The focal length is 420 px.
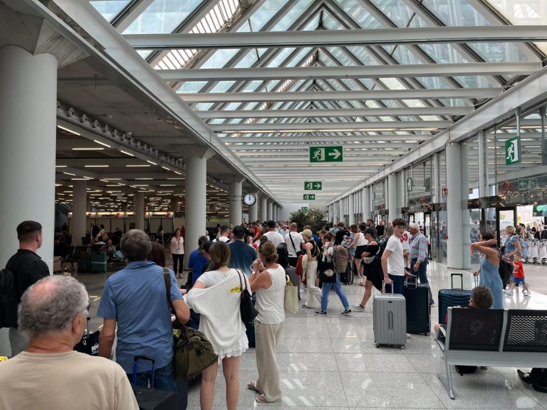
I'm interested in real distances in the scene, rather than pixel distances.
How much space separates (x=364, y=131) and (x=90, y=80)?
15.5 meters

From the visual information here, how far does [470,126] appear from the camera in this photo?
47.1 ft

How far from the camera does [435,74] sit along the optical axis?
10.5m

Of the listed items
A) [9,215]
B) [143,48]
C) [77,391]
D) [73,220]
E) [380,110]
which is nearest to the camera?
[77,391]

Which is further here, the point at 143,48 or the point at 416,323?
the point at 143,48

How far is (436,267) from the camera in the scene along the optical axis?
56.1 feet

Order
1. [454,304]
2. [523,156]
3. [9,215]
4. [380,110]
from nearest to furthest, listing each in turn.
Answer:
1. [9,215]
2. [454,304]
3. [523,156]
4. [380,110]

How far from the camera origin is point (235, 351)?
140 inches

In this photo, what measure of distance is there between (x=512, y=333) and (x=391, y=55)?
1115 centimetres

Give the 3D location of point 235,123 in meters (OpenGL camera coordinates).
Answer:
(-1.48, 3.17, -16.27)

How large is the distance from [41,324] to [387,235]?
9.58m

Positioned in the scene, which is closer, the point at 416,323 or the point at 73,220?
the point at 416,323

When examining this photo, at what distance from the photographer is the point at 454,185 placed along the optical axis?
53.7 ft

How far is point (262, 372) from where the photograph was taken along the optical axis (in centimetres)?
418

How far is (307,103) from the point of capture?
2172 centimetres

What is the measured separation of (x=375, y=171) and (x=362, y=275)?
1722cm

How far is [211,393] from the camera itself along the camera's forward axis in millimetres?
3461

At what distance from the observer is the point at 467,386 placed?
456cm

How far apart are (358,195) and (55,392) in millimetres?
40751

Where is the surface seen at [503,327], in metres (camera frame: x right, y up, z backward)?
(2.36, -1.26, -4.32)

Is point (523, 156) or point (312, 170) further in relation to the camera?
point (312, 170)

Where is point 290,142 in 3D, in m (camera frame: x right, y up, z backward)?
(0.80, 2.97, -20.09)

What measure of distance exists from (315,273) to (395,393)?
13.9 feet
